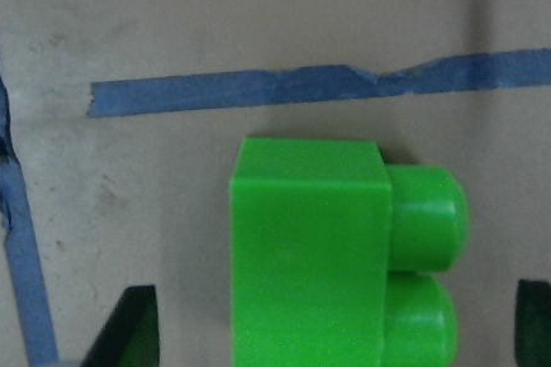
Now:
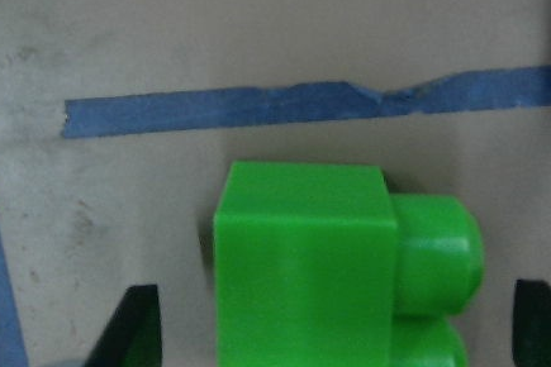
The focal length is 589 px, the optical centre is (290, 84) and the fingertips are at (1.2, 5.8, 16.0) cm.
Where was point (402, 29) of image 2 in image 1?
[395, 17]
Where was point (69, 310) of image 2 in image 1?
[91, 277]
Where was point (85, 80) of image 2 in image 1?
[109, 64]
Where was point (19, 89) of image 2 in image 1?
[50, 72]
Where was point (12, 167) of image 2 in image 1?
[41, 144]
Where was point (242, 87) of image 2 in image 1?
[252, 71]
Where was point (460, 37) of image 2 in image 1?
[447, 24]
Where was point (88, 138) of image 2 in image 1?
[111, 117]
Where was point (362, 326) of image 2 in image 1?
[360, 281]
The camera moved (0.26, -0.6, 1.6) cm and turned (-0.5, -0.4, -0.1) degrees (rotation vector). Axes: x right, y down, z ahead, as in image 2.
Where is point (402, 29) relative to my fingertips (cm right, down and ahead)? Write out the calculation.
Match in image 1: (395, 17)
Lens distortion: small
Corrected for the turn = (395, 17) rotated by (0.5, 0.4, 0.1) degrees = (399, 12)
Disparity in y = 12 - 29 = -17 px
Pixels from centre = 12 - 84 = -72 px
Depth = (focal length * move down - pixels from centre * move ahead) / disparity = (589 * (-0.6) - (-72) * 1.6) / (-17) = (-353.4 - (-115.2)) / (-17) = -238.2 / (-17) = 14.0 cm
Right of the camera = (x - centre x) * depth / focal length = (402 - 290) * 14.0 / 589 = 2.7 cm
Down from the camera = (y - centre y) * depth / focal length = (29 - 84) * 14.0 / 589 = -1.3 cm
Offset = (right, down, depth) - fingertips = (2.7, -1.3, 14.0) - (1.2, 5.8, 16.0) = (1.5, -7.1, -2.0) cm
Between the fingers? no
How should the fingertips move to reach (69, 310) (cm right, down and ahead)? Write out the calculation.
Match in image 1: (91, 277)
Lens distortion: small
Corrected for the turn = (91, 277) rotated by (0.5, 0.4, 0.1) degrees = (96, 271)
Disparity in y = 271 - 310 = -39 px
Pixels from centre = 271 - 84 = 187 px
Depth = (focal length * move down - pixels from centre * move ahead) / disparity = (589 * (-0.6) - 187 * 1.6) / (-39) = (-353.4 - 299.2) / (-39) = -652.6 / (-39) = 16.7 cm
Right of the camera = (x - centre x) * depth / focal length = (69 - 290) * 16.7 / 589 = -6.3 cm
Down from the camera = (y - centre y) * depth / focal length = (310 - 84) * 16.7 / 589 = 6.4 cm
Offset = (right, down, depth) - fingertips = (-6.3, 6.4, 16.7) - (1.2, 5.8, 16.0) = (-7.5, 0.6, 0.7) cm
Between the fingers? no
